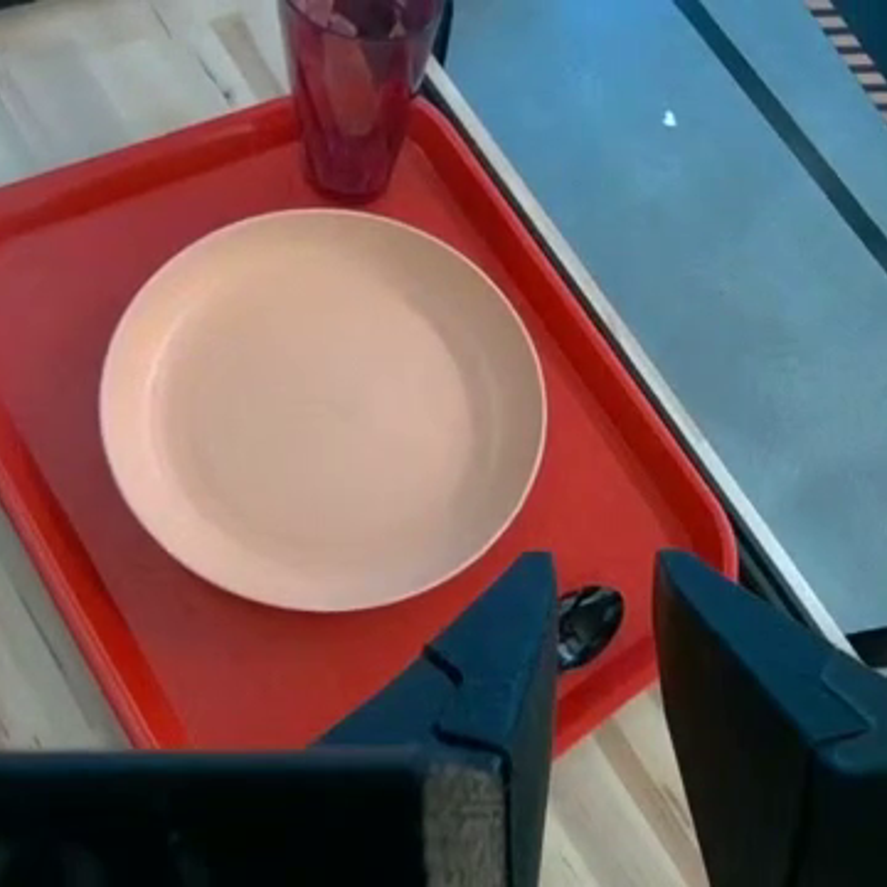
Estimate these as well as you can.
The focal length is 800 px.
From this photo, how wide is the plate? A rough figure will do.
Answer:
25 centimeters
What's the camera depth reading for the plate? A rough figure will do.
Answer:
50 centimeters
